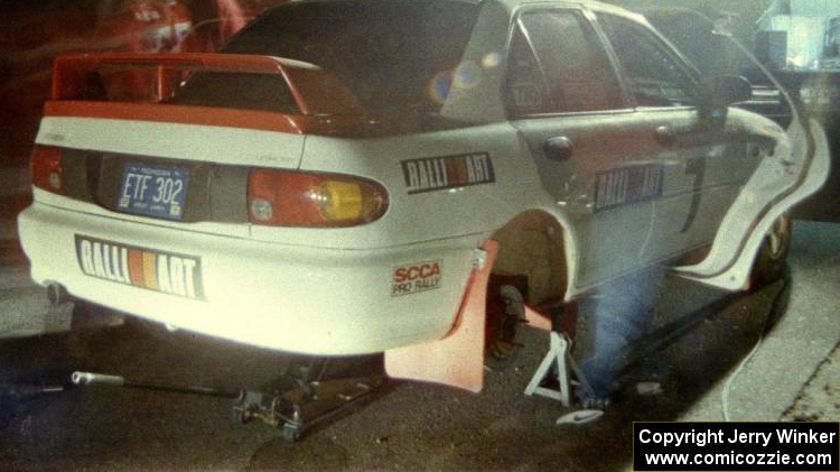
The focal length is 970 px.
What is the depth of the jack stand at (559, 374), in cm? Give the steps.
Opposite edges: (556, 331), (527, 396)
Real size ≈ 27.6 cm
Size in the image = sqrt((556 - 527)^2 + (396 - 331)^2) = 71 px
Depth = focal length * real size / size in the image = 970 * 27.6 / 71 = 377.1 cm
